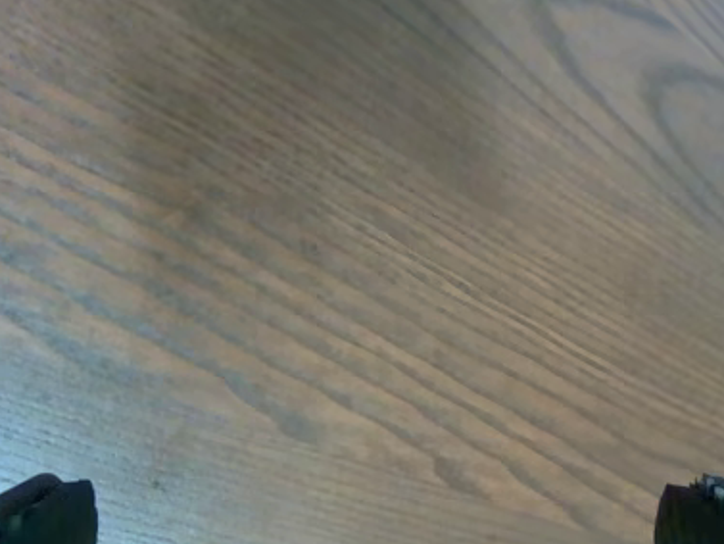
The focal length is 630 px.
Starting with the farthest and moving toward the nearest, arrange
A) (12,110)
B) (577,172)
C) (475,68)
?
1. (577,172)
2. (475,68)
3. (12,110)

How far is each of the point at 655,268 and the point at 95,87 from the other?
0.30 metres

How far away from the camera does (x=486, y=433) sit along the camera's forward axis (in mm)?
306

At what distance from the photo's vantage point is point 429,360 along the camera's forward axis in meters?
0.29

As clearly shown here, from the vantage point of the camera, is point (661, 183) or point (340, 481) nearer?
point (340, 481)

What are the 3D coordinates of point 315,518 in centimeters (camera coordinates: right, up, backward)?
(-2.0, -10.8, -27.1)

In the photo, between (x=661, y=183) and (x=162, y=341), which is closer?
(x=162, y=341)

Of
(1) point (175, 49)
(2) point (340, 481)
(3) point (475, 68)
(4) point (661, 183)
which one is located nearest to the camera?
(1) point (175, 49)

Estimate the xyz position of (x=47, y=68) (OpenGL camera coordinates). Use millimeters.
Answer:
(-114, 74, -232)

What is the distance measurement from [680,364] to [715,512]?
31.0 cm

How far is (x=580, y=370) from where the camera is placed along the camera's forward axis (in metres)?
0.33

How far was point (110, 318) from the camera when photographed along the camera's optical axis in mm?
239

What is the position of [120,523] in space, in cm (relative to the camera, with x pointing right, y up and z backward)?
(-9.3, -9.7, -24.0)

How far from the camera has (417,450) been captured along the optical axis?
0.29m

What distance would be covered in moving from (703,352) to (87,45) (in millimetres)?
360

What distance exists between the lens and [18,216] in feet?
0.75

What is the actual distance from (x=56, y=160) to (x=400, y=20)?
0.522 ft

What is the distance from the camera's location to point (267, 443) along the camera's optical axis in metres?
0.26

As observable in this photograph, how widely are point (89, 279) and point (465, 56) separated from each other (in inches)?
7.75

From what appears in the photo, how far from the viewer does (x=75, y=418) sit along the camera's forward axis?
23.4cm

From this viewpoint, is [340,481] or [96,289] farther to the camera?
[340,481]

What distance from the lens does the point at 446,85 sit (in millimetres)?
298

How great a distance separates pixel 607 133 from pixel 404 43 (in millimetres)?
128
